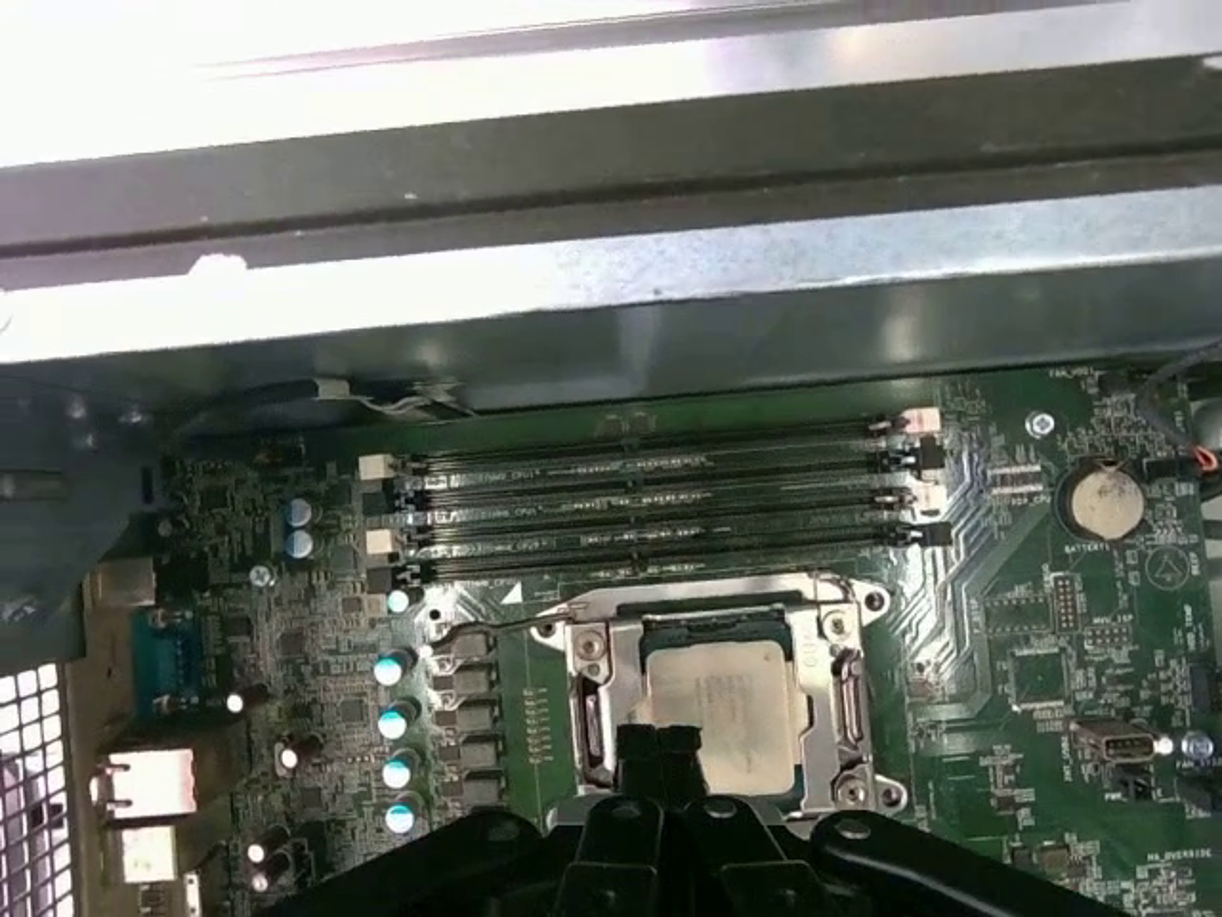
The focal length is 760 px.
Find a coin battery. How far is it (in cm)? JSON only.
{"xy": [1102, 501], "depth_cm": 21.0}
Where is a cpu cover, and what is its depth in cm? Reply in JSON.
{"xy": [594, 702], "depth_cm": 21.3}
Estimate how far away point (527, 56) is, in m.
0.250
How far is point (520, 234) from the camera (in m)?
0.071
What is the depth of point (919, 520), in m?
0.203
